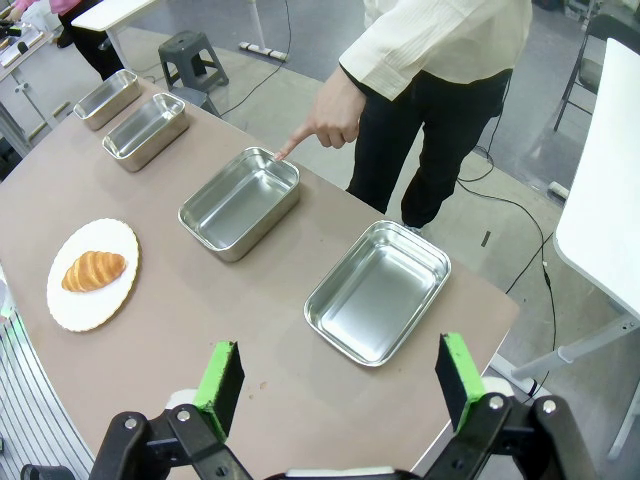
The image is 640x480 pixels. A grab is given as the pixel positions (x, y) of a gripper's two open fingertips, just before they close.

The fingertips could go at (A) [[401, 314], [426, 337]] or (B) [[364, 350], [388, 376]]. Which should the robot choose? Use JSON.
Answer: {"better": "A", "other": "off_balance"}

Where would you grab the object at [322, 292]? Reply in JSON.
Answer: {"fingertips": [[354, 230], [367, 271]]}

